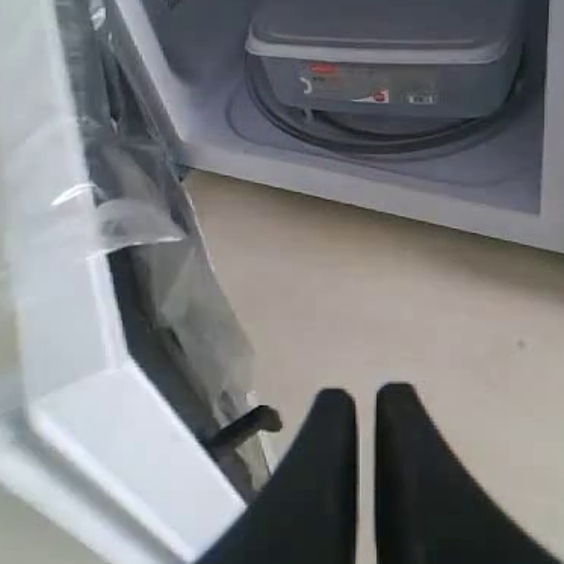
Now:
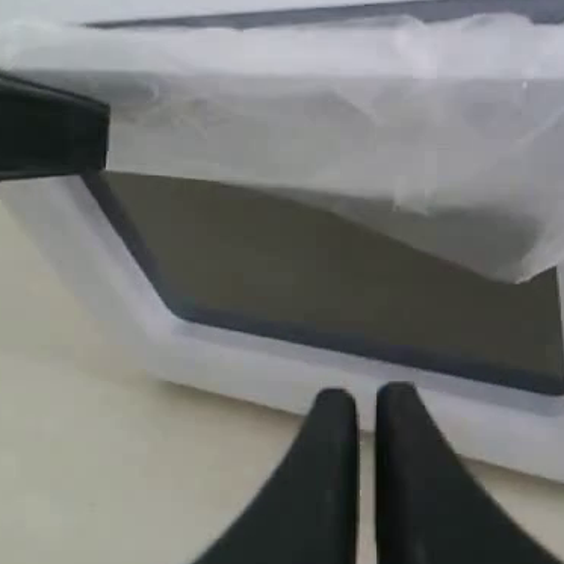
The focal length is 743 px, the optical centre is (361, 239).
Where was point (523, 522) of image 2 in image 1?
[436, 330]
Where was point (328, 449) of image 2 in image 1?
on the gripper
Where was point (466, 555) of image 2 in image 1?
on the gripper
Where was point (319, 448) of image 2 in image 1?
on the gripper
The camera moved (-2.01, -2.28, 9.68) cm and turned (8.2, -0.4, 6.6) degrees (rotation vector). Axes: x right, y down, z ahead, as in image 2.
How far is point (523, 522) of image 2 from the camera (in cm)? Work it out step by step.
Match in image 1: (436, 330)
Lens distortion: small
Without the rotation = (436, 330) rotated by (-8.2, 0.4, -6.6) degrees = (460, 431)
Parallax in y = 431 - 522 = -91 px
Pixels from centre = 431 - 239 = 192 px
Depth = (focal length * move down - pixels from centre * move ahead) / parallax = (743 * (-2.28) - 192 * 9.68) / (-91) = (-1694.04 - 1858.56) / (-91) = -3552.6 / (-91) = 39.0 cm
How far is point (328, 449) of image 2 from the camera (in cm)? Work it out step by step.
Match in image 1: it moves with the camera, so can't triangulate
Estimated depth ≈ 9.4 cm
